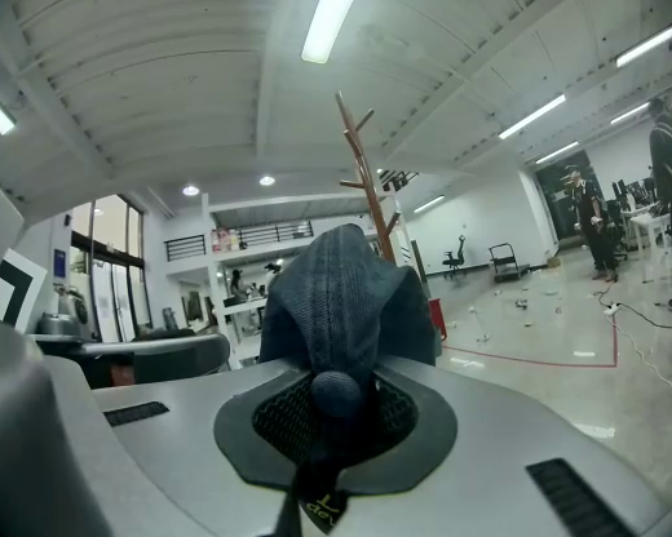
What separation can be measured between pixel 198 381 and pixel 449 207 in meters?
5.820

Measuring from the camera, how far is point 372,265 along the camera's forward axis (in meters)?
0.105

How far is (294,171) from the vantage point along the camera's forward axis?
261.6 centimetres

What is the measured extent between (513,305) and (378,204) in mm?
3052

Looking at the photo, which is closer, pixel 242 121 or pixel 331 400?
pixel 331 400

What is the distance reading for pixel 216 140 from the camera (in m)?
1.768

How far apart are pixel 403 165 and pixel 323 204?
6.518 ft

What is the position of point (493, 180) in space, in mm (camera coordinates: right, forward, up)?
(3631, 3511, 1990)

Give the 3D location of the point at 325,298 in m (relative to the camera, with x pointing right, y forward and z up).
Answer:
(-0.005, 0.090, -0.014)

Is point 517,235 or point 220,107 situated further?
point 517,235

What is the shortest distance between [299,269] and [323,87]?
2269mm

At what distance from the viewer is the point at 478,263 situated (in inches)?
173.56

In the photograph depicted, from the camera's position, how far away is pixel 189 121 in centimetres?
138.5

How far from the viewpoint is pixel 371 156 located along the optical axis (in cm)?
277.2

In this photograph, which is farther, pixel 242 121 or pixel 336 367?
pixel 242 121

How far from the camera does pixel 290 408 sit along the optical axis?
7.3 centimetres

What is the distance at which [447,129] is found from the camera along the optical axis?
242.8 centimetres
